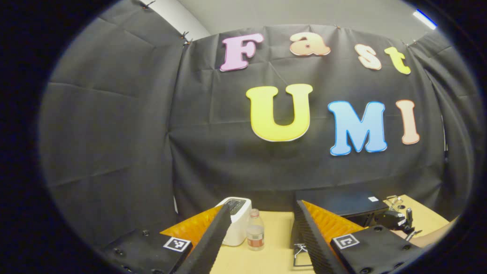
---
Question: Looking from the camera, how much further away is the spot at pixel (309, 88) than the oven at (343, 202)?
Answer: About 30.6cm

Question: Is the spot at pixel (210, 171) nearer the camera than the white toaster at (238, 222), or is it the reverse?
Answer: The white toaster at (238, 222)

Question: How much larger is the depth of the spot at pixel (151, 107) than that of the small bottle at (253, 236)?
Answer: About 28.8cm

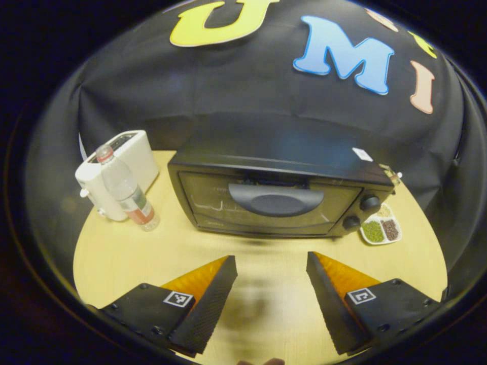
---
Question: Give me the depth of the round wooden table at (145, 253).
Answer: About 26.3cm

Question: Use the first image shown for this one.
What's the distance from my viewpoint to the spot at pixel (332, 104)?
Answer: About 66.7cm

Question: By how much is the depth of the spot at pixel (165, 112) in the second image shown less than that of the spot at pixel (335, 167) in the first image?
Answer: 15.3cm

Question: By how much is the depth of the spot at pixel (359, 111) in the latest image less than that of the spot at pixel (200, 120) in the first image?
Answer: 40.6cm

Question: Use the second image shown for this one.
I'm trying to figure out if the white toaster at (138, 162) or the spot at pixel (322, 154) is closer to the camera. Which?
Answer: The spot at pixel (322, 154)

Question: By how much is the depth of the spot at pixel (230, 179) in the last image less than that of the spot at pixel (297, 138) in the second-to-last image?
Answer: 52.7cm

